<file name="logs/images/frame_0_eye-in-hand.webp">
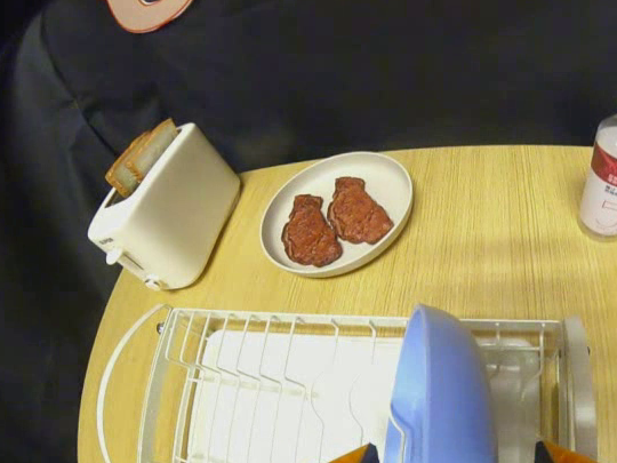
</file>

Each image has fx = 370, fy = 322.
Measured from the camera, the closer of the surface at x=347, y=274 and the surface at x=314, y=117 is the surface at x=347, y=274.
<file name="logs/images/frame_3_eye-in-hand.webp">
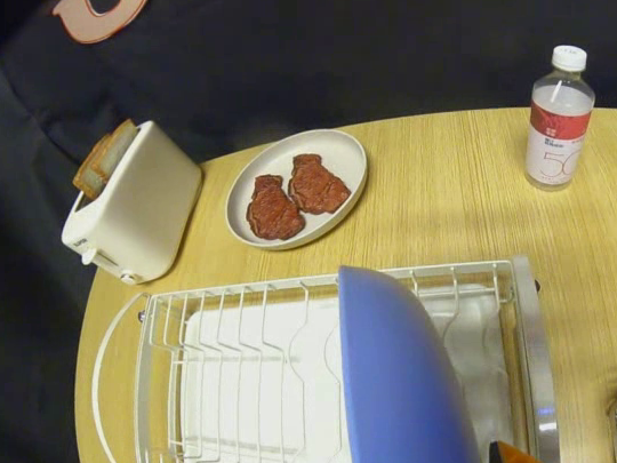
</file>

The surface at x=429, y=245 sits 371 mm from the camera.
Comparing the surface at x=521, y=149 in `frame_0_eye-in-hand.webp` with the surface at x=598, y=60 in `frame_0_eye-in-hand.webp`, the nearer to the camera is the surface at x=598, y=60 in `frame_0_eye-in-hand.webp`.
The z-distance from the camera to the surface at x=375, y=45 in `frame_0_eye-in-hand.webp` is 453 mm.
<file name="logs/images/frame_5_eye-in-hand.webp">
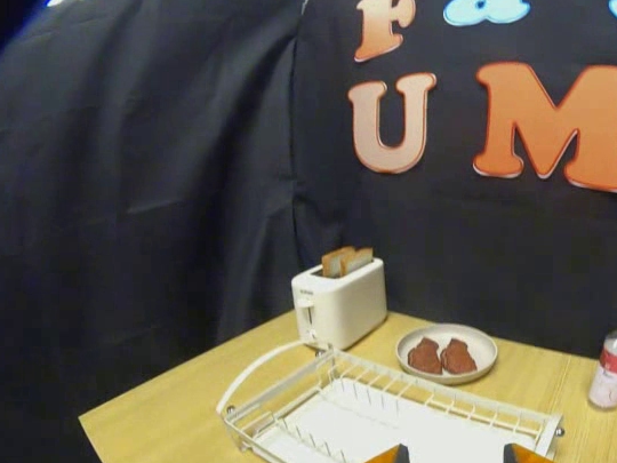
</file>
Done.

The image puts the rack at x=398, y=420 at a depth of 457 mm.
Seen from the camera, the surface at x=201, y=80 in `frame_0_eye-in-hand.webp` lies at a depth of 610 mm.
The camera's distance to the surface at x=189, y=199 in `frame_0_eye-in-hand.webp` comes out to 487 mm.
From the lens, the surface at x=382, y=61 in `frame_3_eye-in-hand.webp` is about 498 mm away.
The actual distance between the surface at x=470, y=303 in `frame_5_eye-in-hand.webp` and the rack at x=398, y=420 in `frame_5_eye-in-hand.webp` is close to 448 mm.
